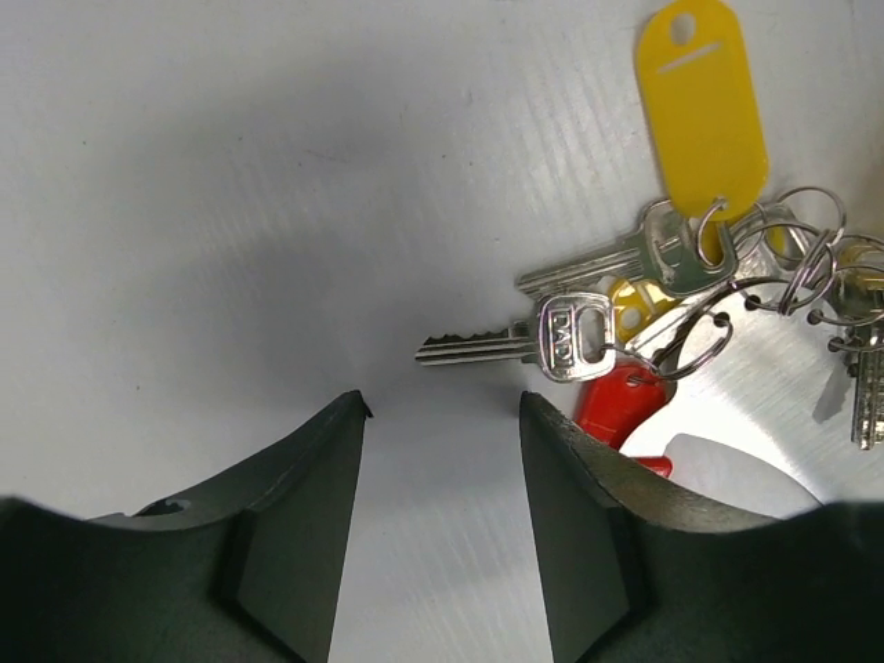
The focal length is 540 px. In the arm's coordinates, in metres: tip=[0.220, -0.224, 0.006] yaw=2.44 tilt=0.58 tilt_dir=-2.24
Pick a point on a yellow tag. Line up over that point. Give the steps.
Yellow tag: pixel (695, 79)
Spot straight below the gripper: (438, 402)
Error right in the picture ≈ 0.058 m
Error up in the picture ≈ 0.080 m
Picture right, in the arm's axes = (cos(yaw), sin(yaw)) = (cos(2.44), sin(2.44)) = (-0.764, 0.645)
Picture up, in the arm's axes = (-sin(yaw), cos(yaw)) = (-0.645, -0.764)
Move = error right * picture right + error up * picture up = 0.058 * (-0.764, 0.645) + 0.080 * (-0.645, -0.764) = (-0.096, -0.024) m
New position = tip + move = (0.220, -0.224) + (-0.096, -0.024) = (0.124, -0.248) m
Length of the move = sqrt((-0.096)^2 + (-0.024)^2) = 0.099 m
Lined up already (within 0.02 m)? 0.099 >= 0.02, so no
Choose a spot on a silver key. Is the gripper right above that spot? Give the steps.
Silver key: pixel (550, 341)
Spot straight below the gripper: (438, 402)
Error right in the picture ≈ 0.029 m
Error up in the picture ≈ 0.020 m
Picture right, in the arm's axes = (cos(yaw), sin(yaw)) = (cos(2.44), sin(2.44)) = (-0.764, 0.645)
Picture up, in the arm's axes = (-sin(yaw), cos(yaw)) = (-0.645, -0.764)
Move = error right * picture right + error up * picture up = 0.029 * (-0.764, 0.645) + 0.020 * (-0.645, -0.764) = (-0.035, 0.003) m
New position = tip + move = (0.220, -0.224) + (-0.035, 0.003) = (0.185, -0.221) m
Length of the move = sqrt((-0.035)^2 + 0.003^2) = 0.035 m
Lined up (within 0.02 m)? 0.035 >= 0.02, so no
